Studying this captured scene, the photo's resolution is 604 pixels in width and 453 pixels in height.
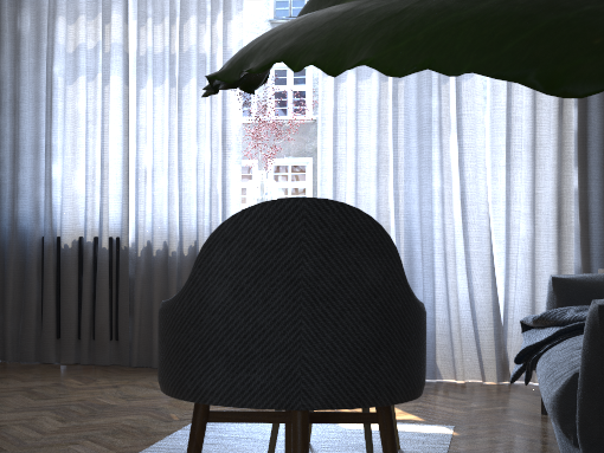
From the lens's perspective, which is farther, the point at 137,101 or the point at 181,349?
the point at 137,101

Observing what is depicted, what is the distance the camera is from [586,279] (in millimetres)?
4345

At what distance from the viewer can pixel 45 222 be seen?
19.7 ft

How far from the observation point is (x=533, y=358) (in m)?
3.71

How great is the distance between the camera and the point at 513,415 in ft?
14.5

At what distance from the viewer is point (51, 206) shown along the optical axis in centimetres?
602

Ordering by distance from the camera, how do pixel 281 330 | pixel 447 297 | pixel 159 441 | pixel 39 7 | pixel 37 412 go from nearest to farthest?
pixel 281 330
pixel 159 441
pixel 37 412
pixel 447 297
pixel 39 7

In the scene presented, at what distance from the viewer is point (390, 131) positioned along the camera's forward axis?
5.66 meters

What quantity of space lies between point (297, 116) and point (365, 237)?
13.0ft

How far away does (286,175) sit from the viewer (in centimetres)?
616

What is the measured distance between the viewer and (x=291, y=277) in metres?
2.22

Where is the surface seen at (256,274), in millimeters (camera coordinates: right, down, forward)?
(-97, 103, 2227)

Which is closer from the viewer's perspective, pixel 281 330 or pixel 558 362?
pixel 281 330

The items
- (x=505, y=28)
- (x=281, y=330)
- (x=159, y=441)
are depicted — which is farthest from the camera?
(x=159, y=441)

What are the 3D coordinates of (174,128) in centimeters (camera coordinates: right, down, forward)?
(-71, -55, 585)

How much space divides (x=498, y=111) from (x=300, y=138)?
1.19m

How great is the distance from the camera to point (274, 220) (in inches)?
86.5

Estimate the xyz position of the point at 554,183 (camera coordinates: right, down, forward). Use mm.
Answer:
(1295, -217, 5506)

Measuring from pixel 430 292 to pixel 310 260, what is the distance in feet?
11.1

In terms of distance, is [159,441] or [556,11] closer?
[556,11]

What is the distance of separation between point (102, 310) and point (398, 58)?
5.81 metres

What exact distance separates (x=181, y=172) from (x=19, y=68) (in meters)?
1.21

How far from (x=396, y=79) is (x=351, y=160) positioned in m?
0.49
